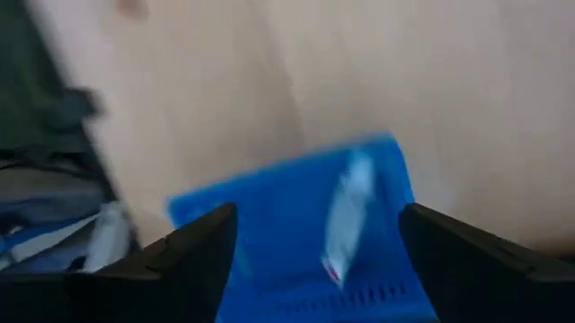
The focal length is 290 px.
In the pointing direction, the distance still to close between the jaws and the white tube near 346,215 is 3in.
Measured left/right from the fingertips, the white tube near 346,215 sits 1in right.
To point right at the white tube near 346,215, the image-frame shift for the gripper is down.
